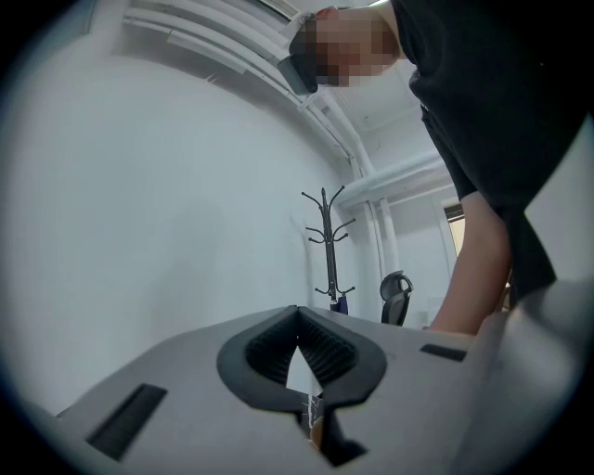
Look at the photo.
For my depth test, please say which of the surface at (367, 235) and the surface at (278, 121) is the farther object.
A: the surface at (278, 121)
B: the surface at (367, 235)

B: the surface at (367, 235)

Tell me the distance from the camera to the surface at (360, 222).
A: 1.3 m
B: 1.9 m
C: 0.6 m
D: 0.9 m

B: 1.9 m

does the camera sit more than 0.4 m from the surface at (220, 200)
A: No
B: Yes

B: Yes

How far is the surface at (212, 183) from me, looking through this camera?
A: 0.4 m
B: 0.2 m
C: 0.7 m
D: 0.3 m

C: 0.7 m

